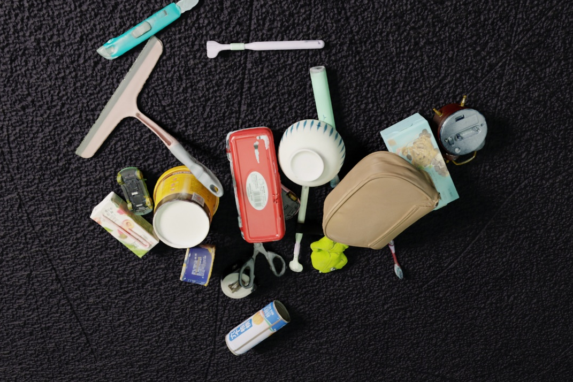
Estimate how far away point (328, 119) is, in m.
0.84
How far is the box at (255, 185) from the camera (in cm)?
85.5
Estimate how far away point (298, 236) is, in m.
0.93
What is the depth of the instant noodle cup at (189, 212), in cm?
85.1
